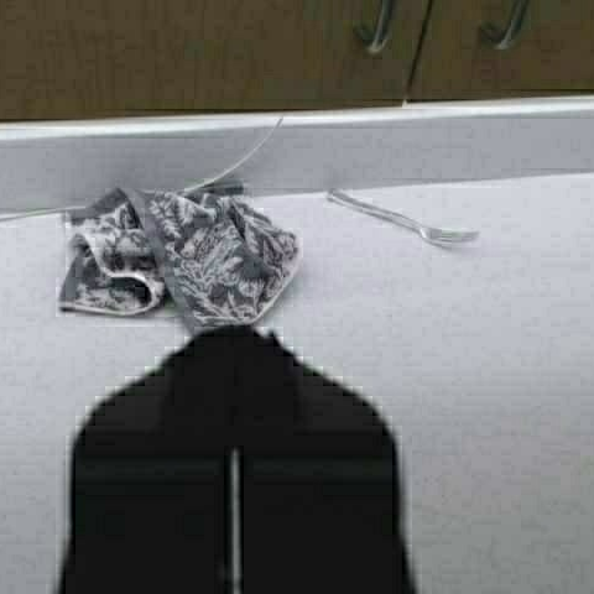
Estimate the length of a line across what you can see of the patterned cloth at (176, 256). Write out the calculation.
Physical span ≈ 20.7 cm
Endpoints: (70, 244), (294, 271)
Apparent span = √((294 − 70)² + (271 − 244)²) = 226 px
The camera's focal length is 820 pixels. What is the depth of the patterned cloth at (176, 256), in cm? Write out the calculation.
Depth = focal length × physical span / apparent span = 820 × 20.7 / 226 = 75.1 cm
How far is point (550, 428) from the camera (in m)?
0.69
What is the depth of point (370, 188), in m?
0.90
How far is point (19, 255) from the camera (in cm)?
78.0
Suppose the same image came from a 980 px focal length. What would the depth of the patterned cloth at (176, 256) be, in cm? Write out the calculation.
Depth = focal length × physical span / apparent span = 980 × 20.7 / 226 = 89.8 cm
